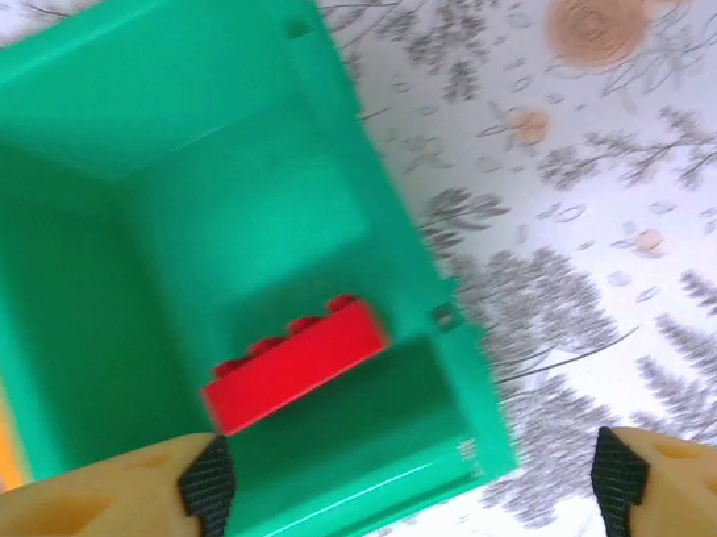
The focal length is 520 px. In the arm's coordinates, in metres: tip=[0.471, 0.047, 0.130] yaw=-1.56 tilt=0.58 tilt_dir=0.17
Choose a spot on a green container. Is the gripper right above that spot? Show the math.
Green container: at (140, 153)
Going straight down, the gripper lands at: (438, 385)
Gap right in the image ≈ -0.120 m
Gap up in the image ≈ 0.096 m
Image right, in the arm's axes = (cos(yaw), sin(yaw)) = (cos(-1.56), sin(-1.56)) = (0.011, -1.000)
Image up, in the arm's axes = (-sin(yaw), cos(yaw)) = (1.000, 0.011)
Move = gap right × image right + gap up × image up = -0.120 × (0.011, -1.000) + 0.096 × (1.000, 0.011) = (0.095, 0.121) m
New position = tip + move = (0.471, 0.047) + (0.095, 0.121) = (0.566, 0.168) m
Distance to move = √(0.095² + 0.121²) = 0.154 m
Lined up (within 0.02 m)? 0.154 ≥ 0.02, so no
